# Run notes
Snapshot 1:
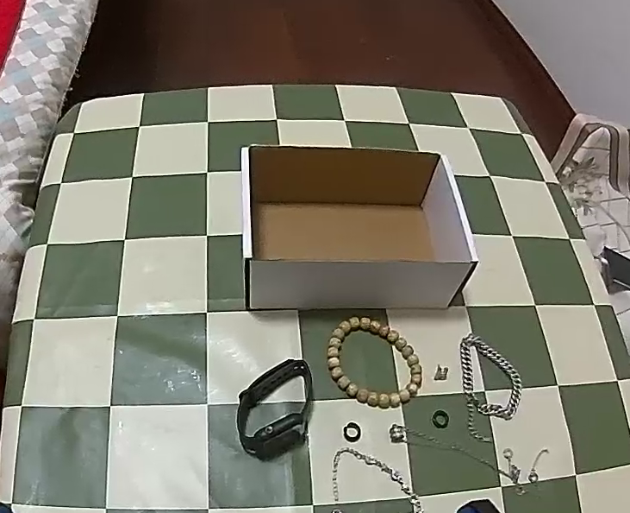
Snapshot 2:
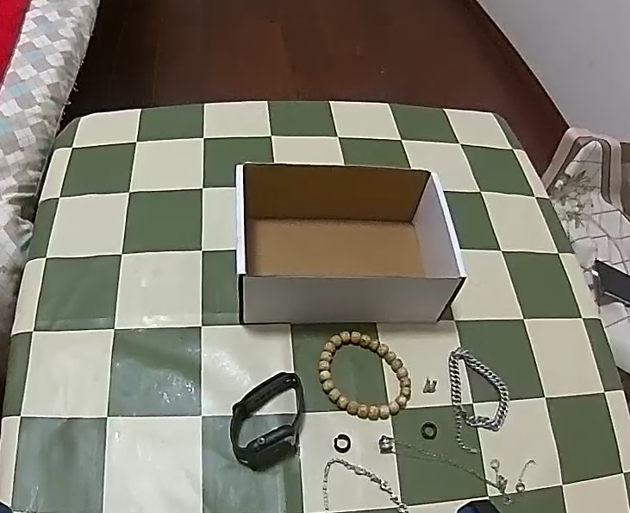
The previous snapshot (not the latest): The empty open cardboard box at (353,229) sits 0.48 m from the camera.
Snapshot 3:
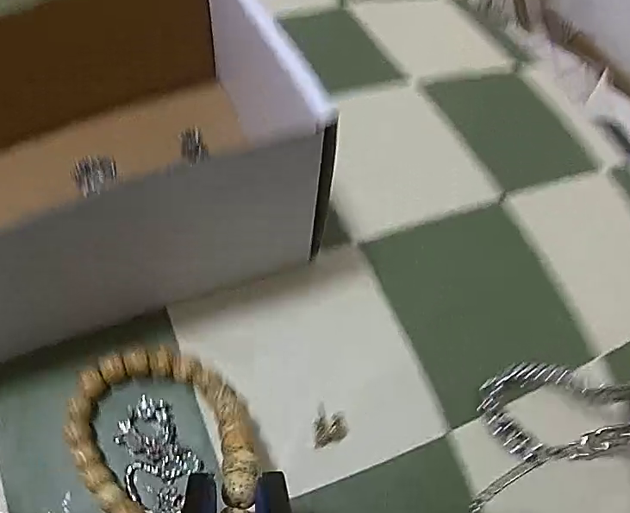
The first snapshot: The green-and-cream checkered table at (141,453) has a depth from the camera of 0.34 m.
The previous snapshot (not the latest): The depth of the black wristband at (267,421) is 0.38 m.
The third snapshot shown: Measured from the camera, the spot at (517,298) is 0.20 m away.
